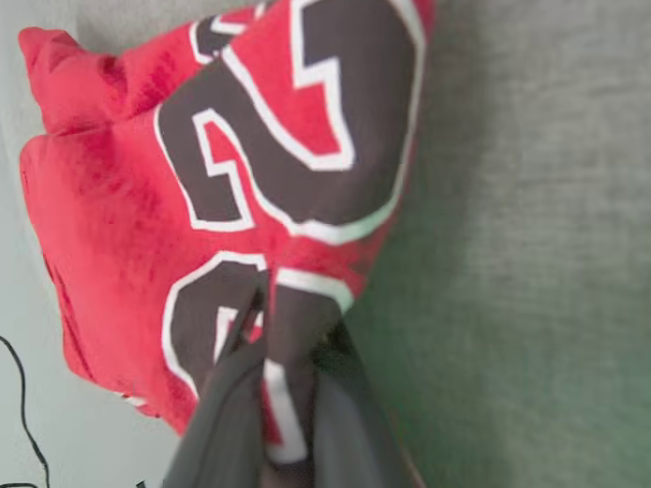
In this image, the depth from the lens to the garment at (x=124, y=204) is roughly 13.4 centimetres.
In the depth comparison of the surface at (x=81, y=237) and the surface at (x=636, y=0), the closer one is the surface at (x=636, y=0).
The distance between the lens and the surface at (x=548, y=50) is 7.6 centimetres.
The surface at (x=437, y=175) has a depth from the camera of 9.5 centimetres.
